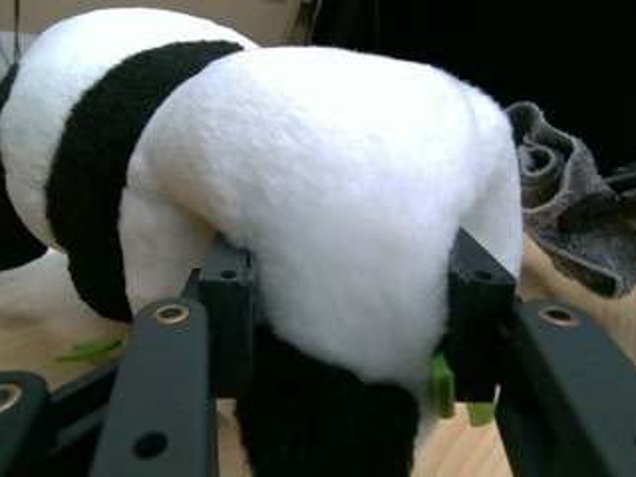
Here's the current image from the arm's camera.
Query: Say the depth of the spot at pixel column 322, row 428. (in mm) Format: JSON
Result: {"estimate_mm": 77}
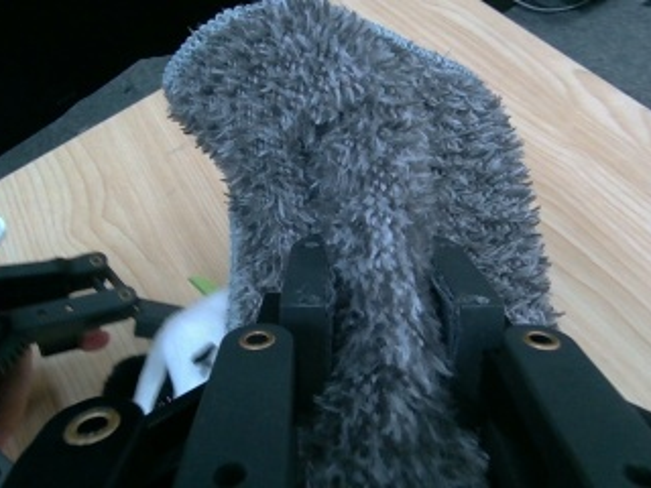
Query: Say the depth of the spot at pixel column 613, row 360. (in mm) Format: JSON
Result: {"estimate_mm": 231}
